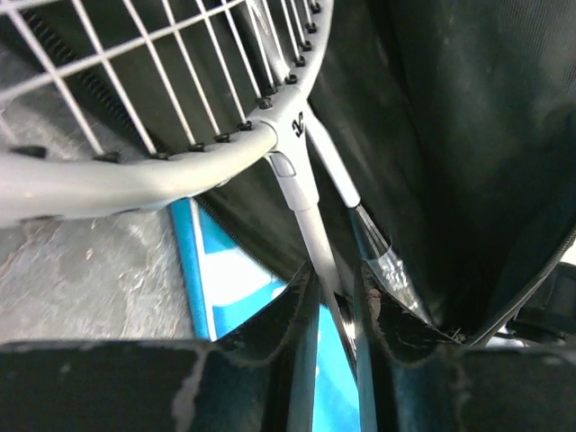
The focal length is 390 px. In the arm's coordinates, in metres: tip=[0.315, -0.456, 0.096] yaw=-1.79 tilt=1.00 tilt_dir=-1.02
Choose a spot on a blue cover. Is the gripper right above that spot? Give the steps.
Blue cover: at (232, 287)
Where the gripper would land: (241, 234)
Offset right in the picture ≈ -0.005 m
Offset up in the picture ≈ -0.027 m
Picture right, in the arm's axes = (cos(yaw), sin(yaw)) = (cos(-1.79), sin(-1.79)) = (-0.217, -0.976)
Picture up, in the arm's axes = (-sin(yaw), cos(yaw)) = (0.976, -0.217)
Move = offset right × picture right + offset up × picture up = -0.005 × (-0.217, -0.976) + (-0.027) × (0.976, -0.217) = (-0.025, 0.011) m
New position = tip + move = (0.315, -0.456) + (-0.025, 0.011) = (0.290, -0.445) m
Length of the move = √((-0.025)² + 0.011²) = 0.027 m
Lined up (within 0.02 m)? 0.027 ≥ 0.02, so no
